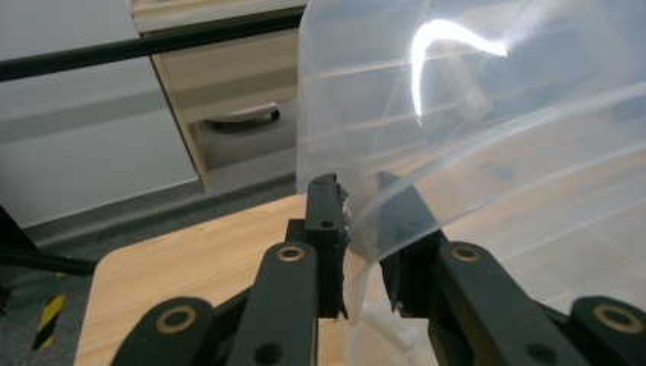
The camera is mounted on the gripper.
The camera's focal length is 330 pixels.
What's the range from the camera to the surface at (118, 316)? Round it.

34 cm.

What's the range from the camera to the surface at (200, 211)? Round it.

137 cm.

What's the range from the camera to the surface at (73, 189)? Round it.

127 cm.

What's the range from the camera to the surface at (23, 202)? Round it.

123 cm.

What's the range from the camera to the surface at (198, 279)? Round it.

37 cm.

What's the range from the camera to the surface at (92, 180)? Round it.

128 cm.

